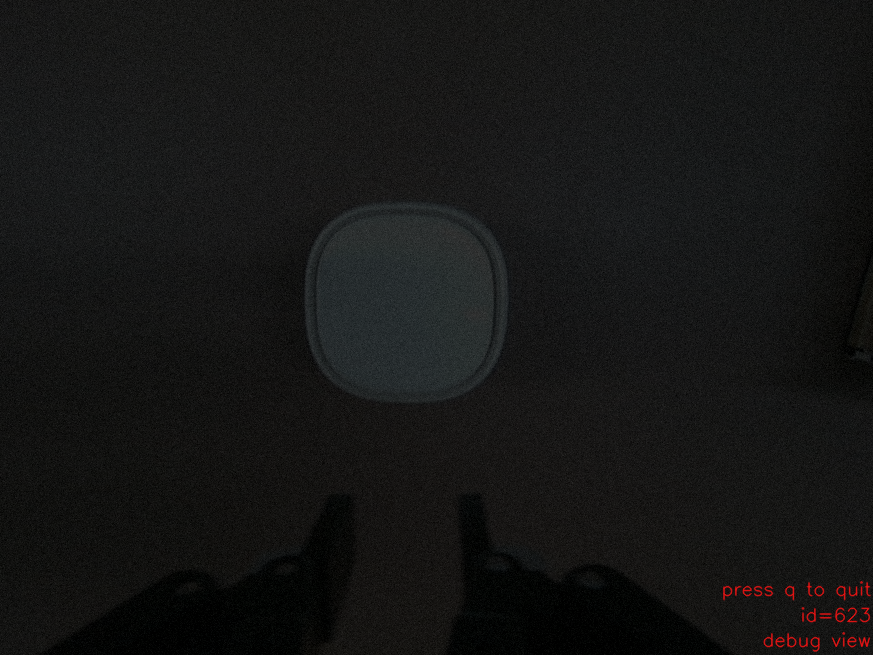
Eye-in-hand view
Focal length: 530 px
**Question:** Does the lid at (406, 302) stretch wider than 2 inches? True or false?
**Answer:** true

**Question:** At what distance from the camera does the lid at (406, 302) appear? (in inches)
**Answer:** About 13.3 inches from the camera.

